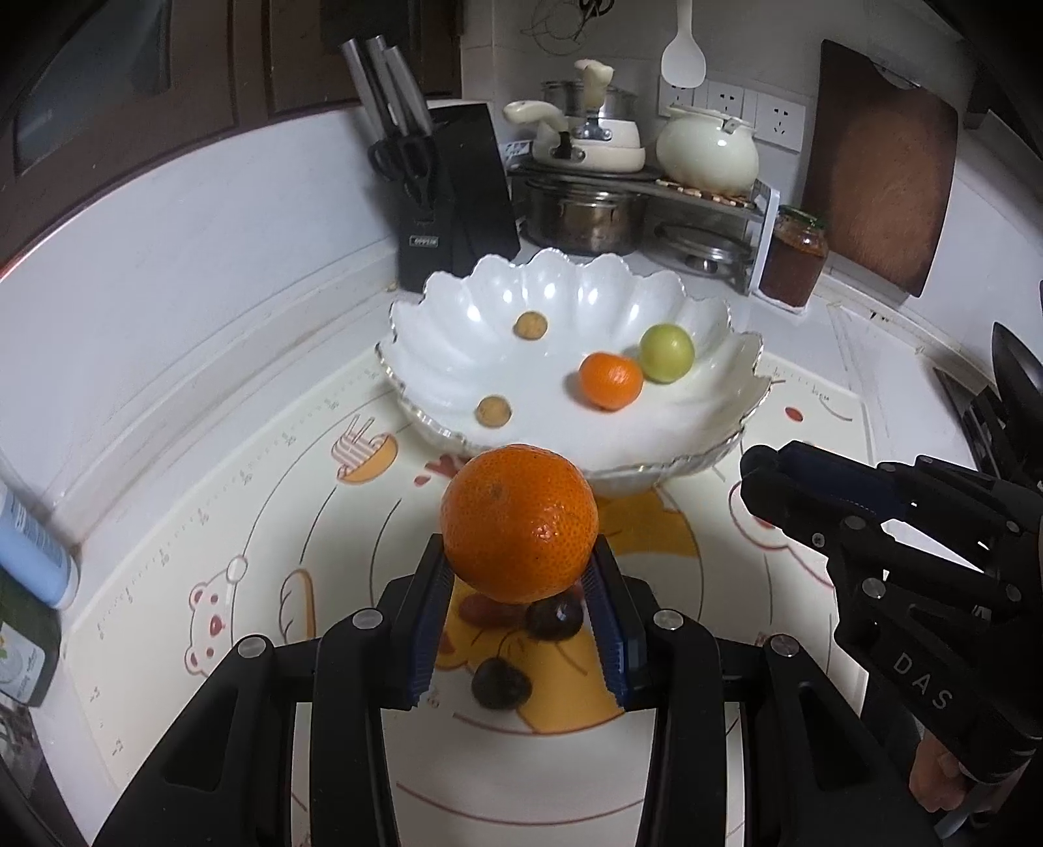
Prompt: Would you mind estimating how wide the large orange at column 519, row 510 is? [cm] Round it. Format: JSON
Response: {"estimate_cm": 4}

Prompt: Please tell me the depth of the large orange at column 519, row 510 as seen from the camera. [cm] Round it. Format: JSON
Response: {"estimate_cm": 10}

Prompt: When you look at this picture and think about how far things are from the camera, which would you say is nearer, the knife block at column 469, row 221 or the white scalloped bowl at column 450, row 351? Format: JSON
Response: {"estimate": "white scalloped bowl"}

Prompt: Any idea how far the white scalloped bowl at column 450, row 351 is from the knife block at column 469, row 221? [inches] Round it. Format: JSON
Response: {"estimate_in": 8}

